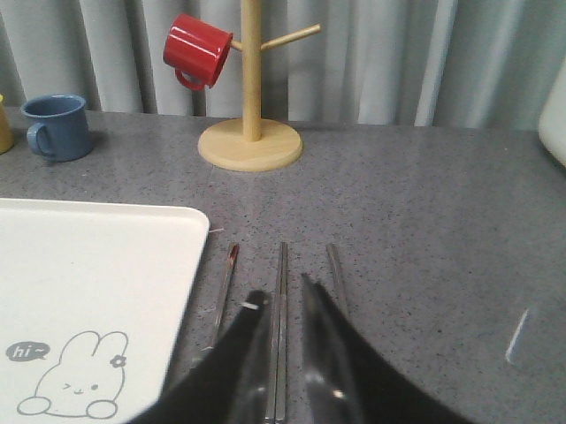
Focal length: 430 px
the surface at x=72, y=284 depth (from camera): 0.391 m
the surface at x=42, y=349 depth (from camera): 0.335 m
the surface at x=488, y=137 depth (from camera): 0.674 m
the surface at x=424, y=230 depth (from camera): 0.475 m
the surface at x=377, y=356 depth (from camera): 0.081 m
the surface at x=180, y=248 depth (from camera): 0.434 m
